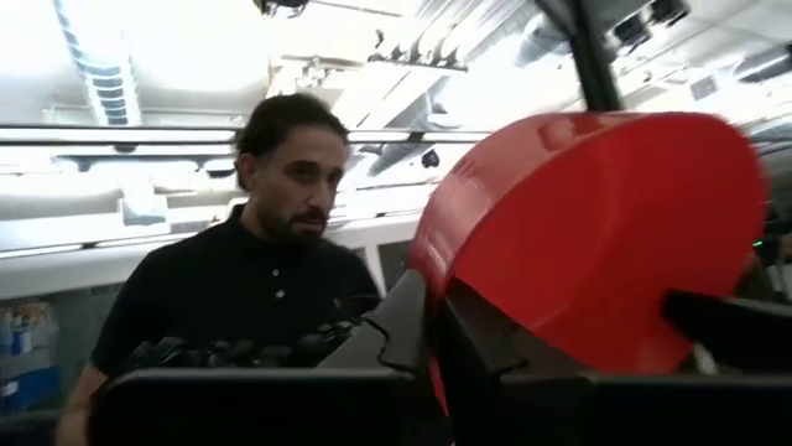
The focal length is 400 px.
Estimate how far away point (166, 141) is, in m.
2.468
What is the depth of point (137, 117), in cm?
302.7
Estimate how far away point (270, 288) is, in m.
0.716
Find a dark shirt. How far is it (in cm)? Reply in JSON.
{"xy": [220, 286], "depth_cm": 69.2}
